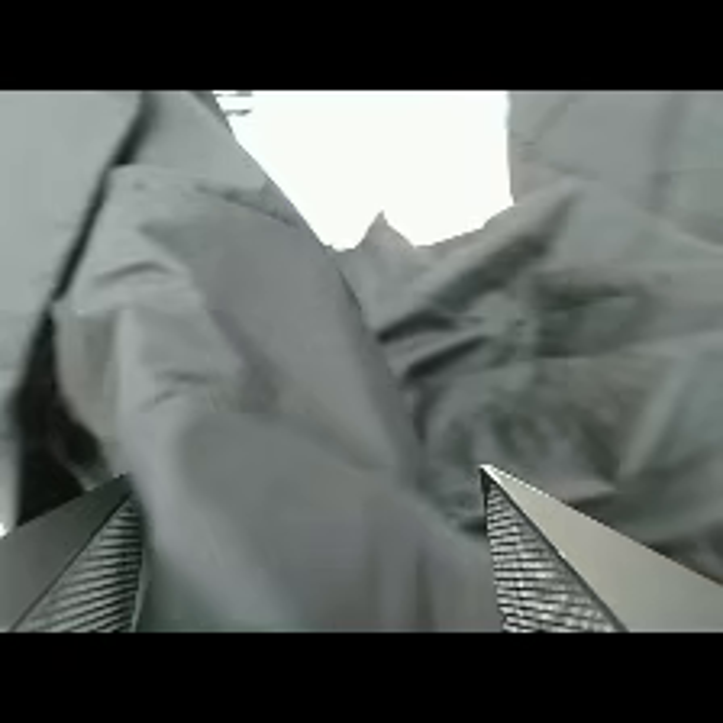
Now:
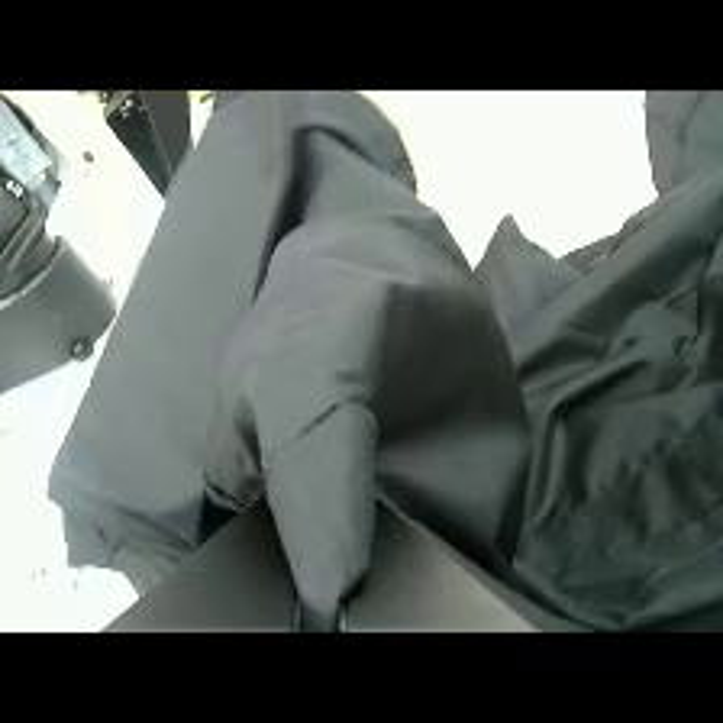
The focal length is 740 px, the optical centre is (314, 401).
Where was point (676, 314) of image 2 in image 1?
[515, 301]
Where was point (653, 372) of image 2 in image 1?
[493, 347]
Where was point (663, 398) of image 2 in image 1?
[499, 368]
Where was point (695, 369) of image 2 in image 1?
[525, 347]
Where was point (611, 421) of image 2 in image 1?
[457, 385]
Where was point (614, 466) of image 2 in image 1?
[457, 422]
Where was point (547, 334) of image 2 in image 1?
[409, 306]
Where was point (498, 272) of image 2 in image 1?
[371, 249]
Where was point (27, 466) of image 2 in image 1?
out of view
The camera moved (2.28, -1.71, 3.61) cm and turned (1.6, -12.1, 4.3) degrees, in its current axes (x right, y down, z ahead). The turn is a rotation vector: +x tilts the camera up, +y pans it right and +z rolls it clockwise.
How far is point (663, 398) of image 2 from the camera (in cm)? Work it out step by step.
Match in image 1: (499, 368)
Lens distortion: small
With the camera's turn undone = (499, 368) rotated by (-1.6, 12.1, -4.3) degrees = (674, 366)
Parallax in y = 366 - 398 = -32 px
Pixels from centre = 366 - 401 = -35 px
Depth = (focal length × move down - pixels from centre × move ahead) / parallax = (740 × (-1.71) - (-35) × 3.61) / (-32) = (-1265.4 - (-126.35)) / (-32) = -1139.05 / (-32) = 35.6 cm
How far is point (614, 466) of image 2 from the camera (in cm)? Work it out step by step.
Match in image 1: (457, 422)
Lens distortion: small
With the camera's turn undone = (457, 422) rotated by (-1.6, 12.1, -4.3) degrees = (631, 427)
Parallax in y = 427 - 466 = -39 px
Pixels from centre = 427 - 401 = 26 px
Depth = (focal length × move down - pixels from centre × move ahead) / parallax = (740 × (-1.71) - 26 × 3.61) / (-39) = (-1265.4 - 93.86) / (-39) = -1359.26 / (-39) = 34.9 cm
